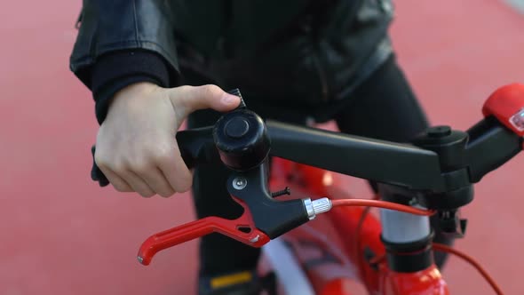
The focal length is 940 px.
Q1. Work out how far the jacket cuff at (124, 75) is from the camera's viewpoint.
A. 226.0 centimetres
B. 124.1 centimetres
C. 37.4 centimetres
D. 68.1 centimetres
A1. D

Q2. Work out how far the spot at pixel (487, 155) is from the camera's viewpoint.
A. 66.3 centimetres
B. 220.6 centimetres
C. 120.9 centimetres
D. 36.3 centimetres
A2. A

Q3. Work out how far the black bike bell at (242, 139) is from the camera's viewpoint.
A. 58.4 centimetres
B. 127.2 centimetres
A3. A

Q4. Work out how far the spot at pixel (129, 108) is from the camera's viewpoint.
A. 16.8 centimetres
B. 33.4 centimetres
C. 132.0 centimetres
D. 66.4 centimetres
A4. D

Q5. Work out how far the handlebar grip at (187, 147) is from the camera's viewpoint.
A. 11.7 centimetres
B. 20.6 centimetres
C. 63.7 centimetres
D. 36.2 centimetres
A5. C

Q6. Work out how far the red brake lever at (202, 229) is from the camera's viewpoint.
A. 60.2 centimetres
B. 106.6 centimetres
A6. A

